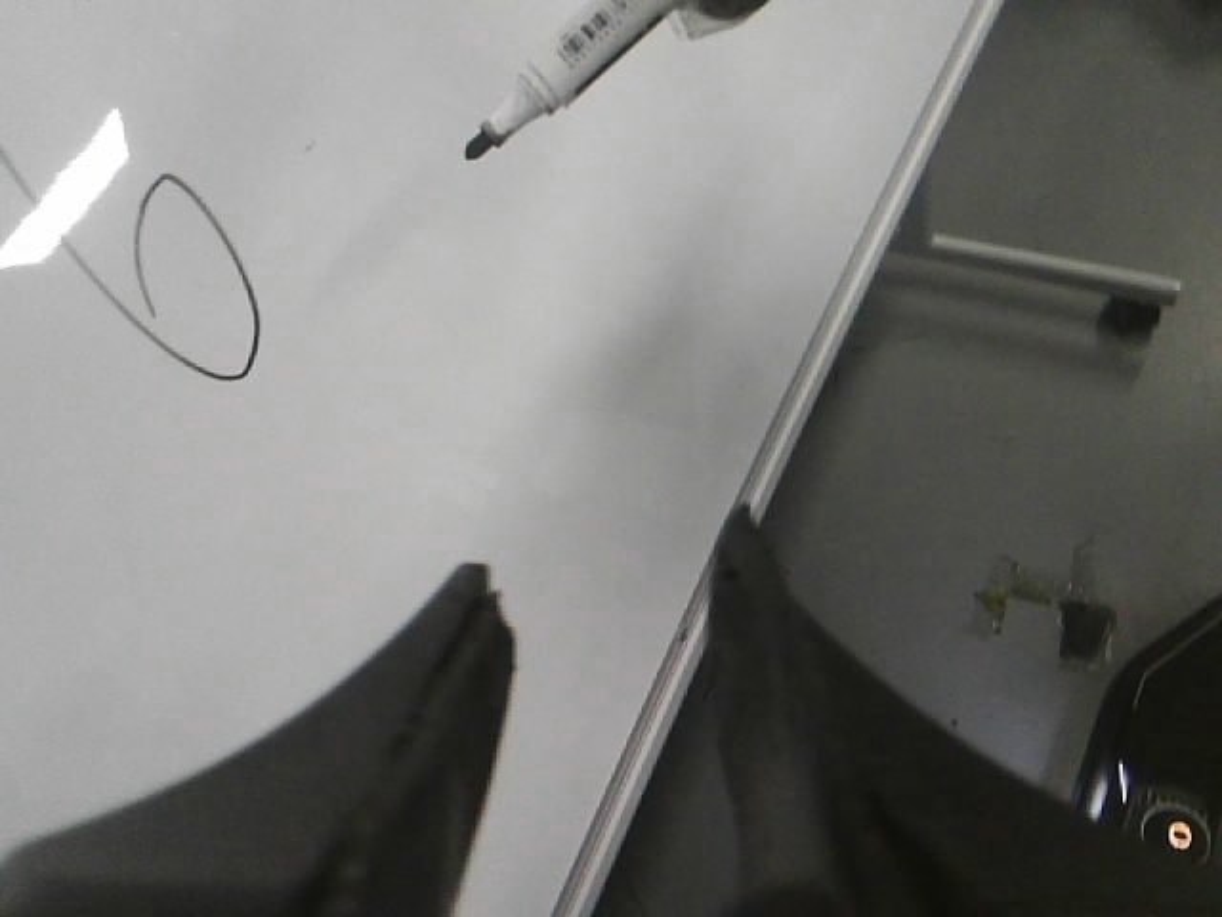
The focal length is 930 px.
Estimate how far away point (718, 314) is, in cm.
42.5
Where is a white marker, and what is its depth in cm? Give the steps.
Location: (604, 46)
Edge pixels: (544, 46), (582, 89)
Size in the image = sqrt((582 - 544)^2 + (89 - 46)^2) = 57 px
Physical size: about 1.3 cm
Distance from the camera = focal length * physical size / size in the image = 930 * 1.3 / 57 = 21.2 cm
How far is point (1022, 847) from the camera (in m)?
0.064
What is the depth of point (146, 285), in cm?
29.8
